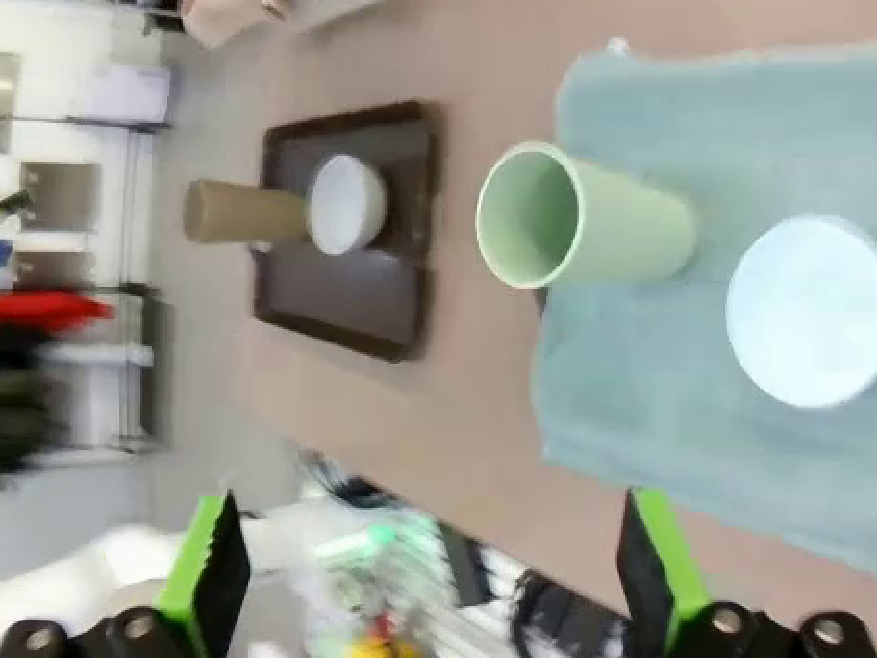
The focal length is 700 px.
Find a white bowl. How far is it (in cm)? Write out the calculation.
Pixel: (347, 204)
Opposite edges: (348, 156), (348, 251)
Span in pixels = 251 − 156 = 95 px
Real span ≈ 10.6 cm
Distance from the camera = focal length × real span / span in pixels = 700 × 10.6 / 95 = 78.1 cm
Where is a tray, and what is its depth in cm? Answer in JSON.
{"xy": [360, 301], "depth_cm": 84.1}
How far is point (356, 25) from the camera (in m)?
0.842
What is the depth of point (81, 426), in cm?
389.9
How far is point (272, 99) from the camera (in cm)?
101.6
